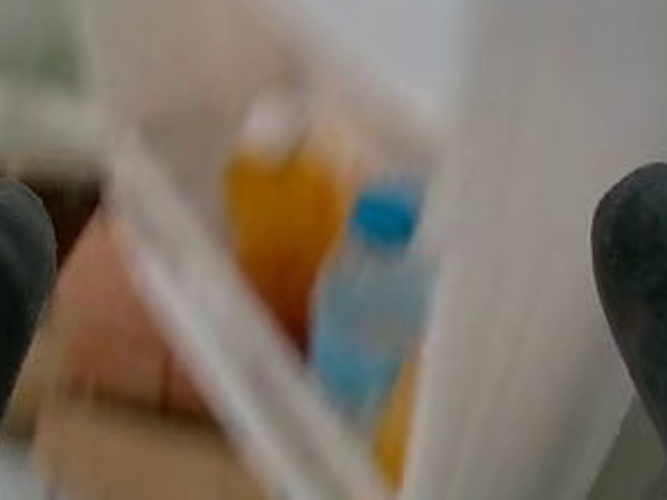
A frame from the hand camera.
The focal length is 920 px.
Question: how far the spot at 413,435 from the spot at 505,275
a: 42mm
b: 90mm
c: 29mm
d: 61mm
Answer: b

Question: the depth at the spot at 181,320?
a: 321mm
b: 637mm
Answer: b

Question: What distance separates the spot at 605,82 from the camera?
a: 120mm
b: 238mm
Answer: b

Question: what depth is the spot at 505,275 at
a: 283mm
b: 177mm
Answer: a

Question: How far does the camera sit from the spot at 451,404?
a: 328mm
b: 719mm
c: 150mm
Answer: a

